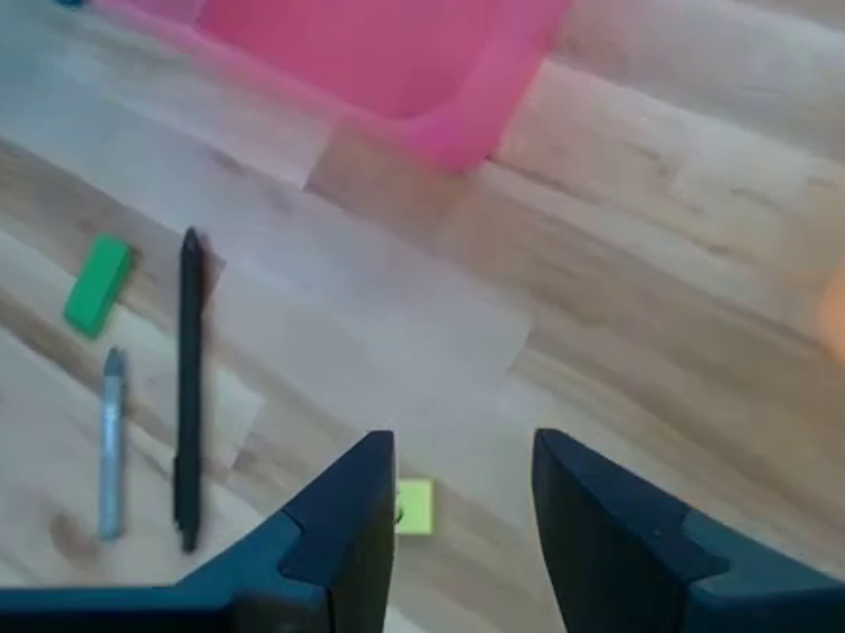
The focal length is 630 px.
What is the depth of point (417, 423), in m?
0.253
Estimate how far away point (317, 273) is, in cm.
27.3
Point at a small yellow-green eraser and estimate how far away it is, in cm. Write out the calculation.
Location: (413, 506)
Edges: (414, 479), (414, 535)
Size in the image = 535 - 479 = 56 px
Actual size ≈ 2.2 cm
Depth = focal length · actual size / size in the image = 630 · 2.2 / 56 = 24.8 cm
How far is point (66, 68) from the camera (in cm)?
33.0
